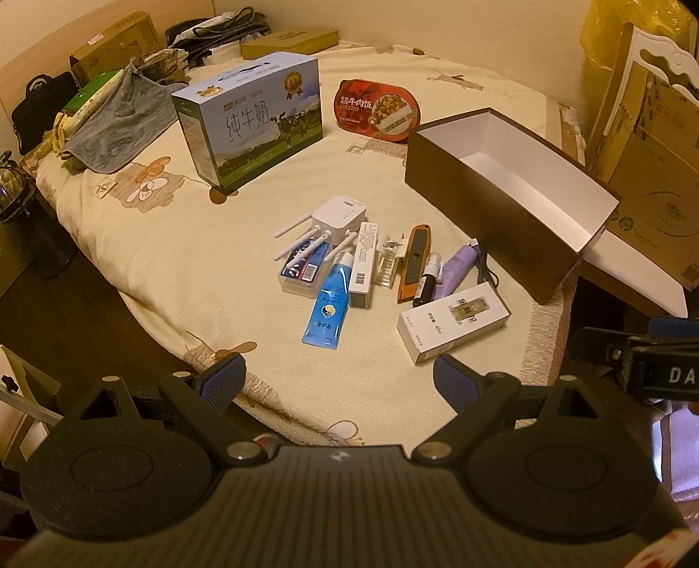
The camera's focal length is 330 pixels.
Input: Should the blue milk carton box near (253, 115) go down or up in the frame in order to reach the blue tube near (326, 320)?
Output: Down.
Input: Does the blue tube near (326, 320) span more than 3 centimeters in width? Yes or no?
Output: Yes.
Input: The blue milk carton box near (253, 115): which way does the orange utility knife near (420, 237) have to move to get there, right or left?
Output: Left.
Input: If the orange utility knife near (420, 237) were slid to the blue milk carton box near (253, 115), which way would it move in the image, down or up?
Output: Up.
